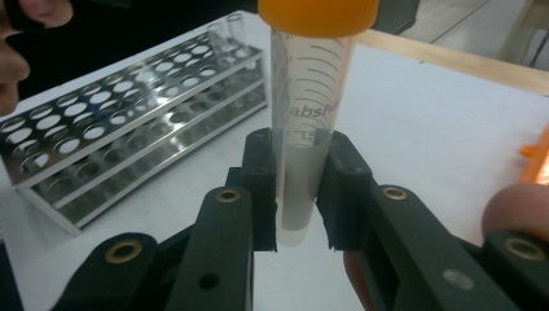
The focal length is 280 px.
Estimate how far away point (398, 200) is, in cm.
7.1
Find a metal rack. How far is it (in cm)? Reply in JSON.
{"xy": [86, 145], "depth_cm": 21.9}
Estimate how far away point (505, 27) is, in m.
1.87
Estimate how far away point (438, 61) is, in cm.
42.6
